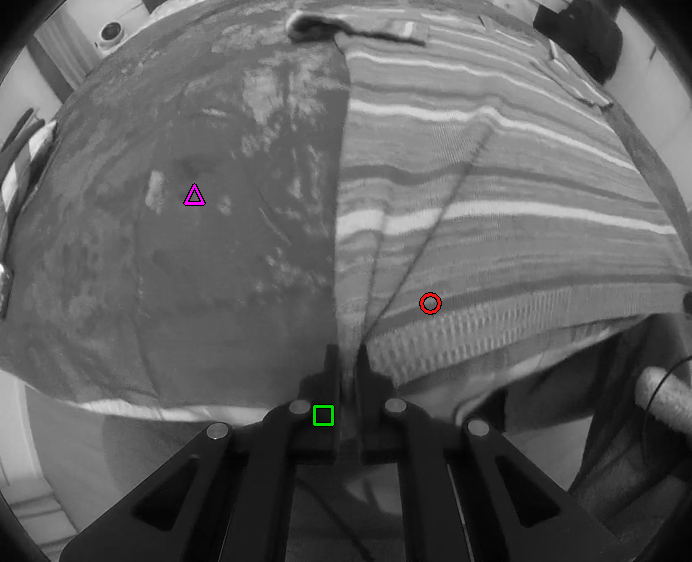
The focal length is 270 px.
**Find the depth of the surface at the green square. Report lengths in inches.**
~3.0 inches.

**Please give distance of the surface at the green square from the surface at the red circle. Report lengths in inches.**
~3.0 inches.

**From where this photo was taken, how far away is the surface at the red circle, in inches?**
~4.9 inches.

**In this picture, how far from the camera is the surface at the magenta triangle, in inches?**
~5.6 inches.

